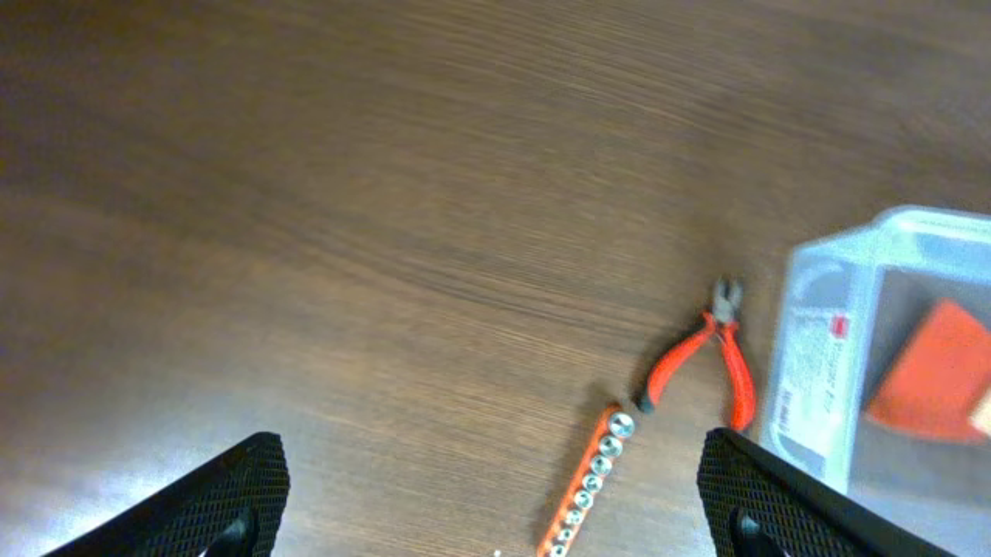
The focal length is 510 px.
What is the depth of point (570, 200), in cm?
36.4
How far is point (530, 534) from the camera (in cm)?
35.4
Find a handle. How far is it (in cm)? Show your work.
Pixel: (669, 362)
Endpoints: (639, 406), (711, 314)
Size in the image = sqrt((711 - 639)**2 + (406 - 314)**2) = 117 px
Actual size ~ 8.2 cm
Depth = focal length * actual size / size in the image = 510 * 8.2 / 117 = 35.7 cm
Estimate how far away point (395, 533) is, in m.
0.355
